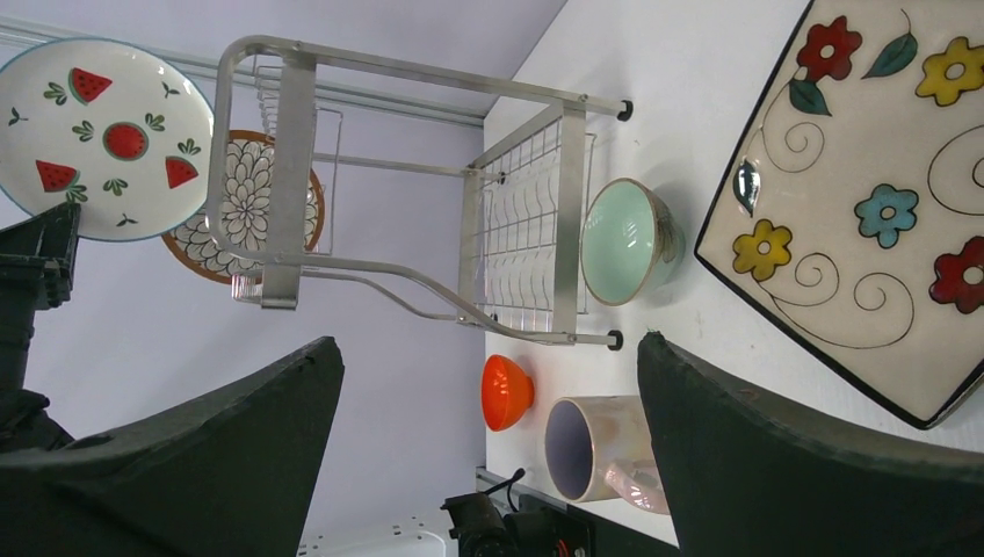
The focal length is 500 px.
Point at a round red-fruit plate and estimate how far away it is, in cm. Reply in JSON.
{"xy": [107, 122], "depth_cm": 50.9}
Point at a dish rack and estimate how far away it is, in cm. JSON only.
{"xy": [521, 161], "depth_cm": 80.5}
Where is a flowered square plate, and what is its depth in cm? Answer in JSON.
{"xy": [841, 238], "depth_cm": 32.0}
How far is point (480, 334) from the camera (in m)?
1.009
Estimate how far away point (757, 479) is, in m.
0.081
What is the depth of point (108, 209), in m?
0.513
